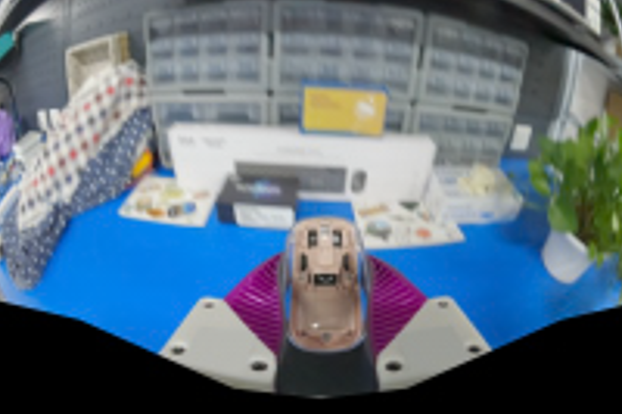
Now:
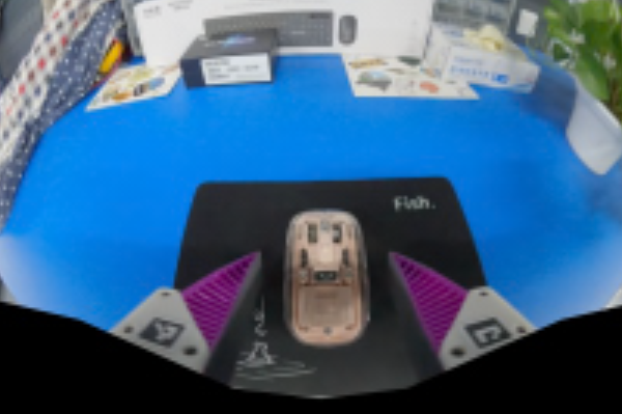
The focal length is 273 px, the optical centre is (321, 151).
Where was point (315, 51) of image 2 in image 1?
[330, 198]
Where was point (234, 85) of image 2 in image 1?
[262, 229]
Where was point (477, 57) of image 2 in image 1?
[467, 203]
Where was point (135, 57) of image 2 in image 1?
[164, 168]
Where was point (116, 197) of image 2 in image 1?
[167, 315]
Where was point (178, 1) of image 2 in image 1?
[211, 138]
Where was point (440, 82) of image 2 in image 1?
[433, 226]
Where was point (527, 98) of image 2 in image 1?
[509, 227]
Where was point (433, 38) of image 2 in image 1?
[431, 186]
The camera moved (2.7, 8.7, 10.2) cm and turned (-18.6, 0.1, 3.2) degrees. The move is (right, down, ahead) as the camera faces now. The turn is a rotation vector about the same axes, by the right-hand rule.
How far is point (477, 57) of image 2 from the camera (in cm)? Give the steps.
Same point in image 1: (467, 203)
Lens distortion: too large to triangulate
Depth ≈ 38.3 cm
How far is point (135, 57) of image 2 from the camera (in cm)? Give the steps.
Same point in image 1: (164, 168)
Lens distortion: too large to triangulate
Depth ≈ 50.3 cm
